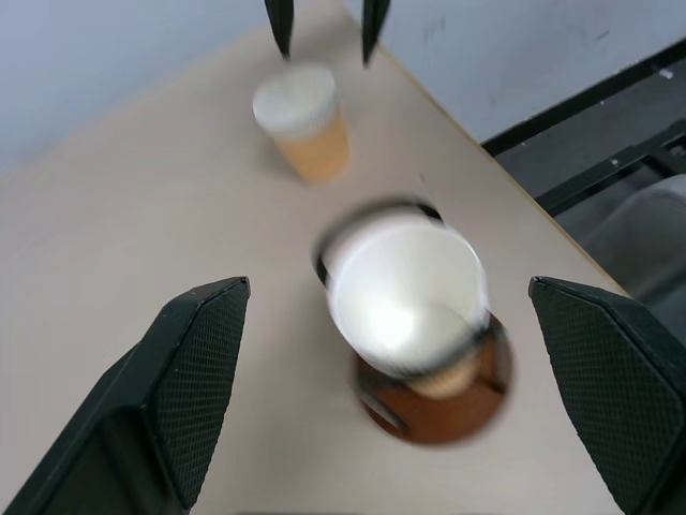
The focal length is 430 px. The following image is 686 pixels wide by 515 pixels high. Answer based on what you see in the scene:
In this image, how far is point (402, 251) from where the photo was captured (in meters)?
0.222

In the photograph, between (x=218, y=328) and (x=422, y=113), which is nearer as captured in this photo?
(x=218, y=328)

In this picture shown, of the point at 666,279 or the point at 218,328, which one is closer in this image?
the point at 218,328

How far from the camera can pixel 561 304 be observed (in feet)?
0.296

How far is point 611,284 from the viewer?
0.266m

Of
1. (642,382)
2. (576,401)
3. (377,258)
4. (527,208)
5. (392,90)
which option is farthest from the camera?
(392,90)

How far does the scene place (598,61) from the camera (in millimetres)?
982

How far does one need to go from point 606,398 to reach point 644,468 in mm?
12

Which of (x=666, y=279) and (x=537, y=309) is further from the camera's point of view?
(x=666, y=279)

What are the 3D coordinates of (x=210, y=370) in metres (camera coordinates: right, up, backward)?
(-0.024, -0.020, -0.077)

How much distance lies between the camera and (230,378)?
0.297 ft

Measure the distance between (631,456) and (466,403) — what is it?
0.190 m

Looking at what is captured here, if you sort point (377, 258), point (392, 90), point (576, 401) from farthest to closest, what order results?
point (392, 90)
point (377, 258)
point (576, 401)

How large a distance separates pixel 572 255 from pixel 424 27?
64.8 cm

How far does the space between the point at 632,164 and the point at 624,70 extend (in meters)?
0.288

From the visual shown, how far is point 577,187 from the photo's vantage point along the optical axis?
3.074 ft

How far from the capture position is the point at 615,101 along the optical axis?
1057mm

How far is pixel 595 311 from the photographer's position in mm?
77

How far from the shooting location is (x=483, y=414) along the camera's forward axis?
244 millimetres

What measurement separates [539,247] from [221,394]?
0.268 m

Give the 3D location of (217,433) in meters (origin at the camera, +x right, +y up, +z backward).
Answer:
(-0.024, -0.034, -0.081)

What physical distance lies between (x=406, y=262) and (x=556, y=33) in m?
0.913

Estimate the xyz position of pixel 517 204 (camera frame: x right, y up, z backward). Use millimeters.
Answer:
(131, 41, -317)
